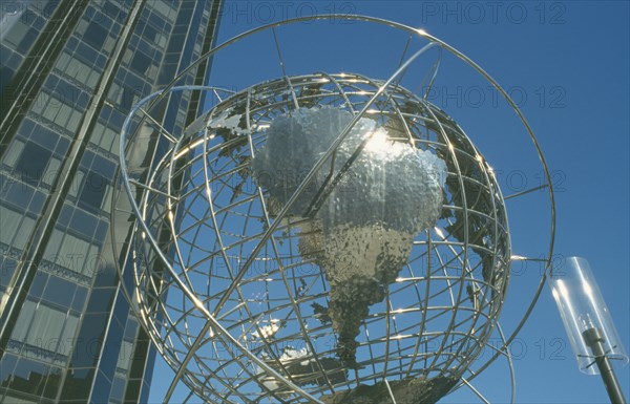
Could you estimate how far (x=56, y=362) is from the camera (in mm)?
13078

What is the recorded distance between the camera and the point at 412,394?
323 cm

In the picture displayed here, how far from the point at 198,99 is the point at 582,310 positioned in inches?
802

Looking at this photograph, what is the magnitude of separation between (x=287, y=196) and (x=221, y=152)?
1.22 metres

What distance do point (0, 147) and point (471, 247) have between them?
14.9 m

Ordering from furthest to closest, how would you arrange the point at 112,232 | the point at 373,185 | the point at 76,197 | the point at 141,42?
the point at 141,42, the point at 76,197, the point at 112,232, the point at 373,185

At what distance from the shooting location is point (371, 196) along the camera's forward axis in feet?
10.3

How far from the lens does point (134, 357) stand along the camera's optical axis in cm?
1553

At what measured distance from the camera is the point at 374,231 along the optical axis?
3.08 metres

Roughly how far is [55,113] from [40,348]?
7112mm

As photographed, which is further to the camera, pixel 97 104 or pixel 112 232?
pixel 97 104

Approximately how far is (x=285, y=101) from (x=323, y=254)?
138 cm

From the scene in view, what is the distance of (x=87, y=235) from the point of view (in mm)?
15398

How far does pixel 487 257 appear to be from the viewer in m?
3.85

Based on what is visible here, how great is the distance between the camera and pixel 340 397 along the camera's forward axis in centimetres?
323

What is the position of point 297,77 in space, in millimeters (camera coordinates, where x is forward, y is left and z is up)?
(4203, 131, 942)

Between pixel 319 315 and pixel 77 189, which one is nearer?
pixel 319 315

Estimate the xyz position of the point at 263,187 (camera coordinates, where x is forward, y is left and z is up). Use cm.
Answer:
(343, 32, 9)

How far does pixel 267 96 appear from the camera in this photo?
4219 mm

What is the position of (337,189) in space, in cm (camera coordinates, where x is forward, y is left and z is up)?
(319, -13, 7)

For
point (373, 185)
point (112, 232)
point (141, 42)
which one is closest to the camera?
point (373, 185)

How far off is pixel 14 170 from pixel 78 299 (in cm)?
389

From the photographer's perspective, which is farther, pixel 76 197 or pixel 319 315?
pixel 76 197
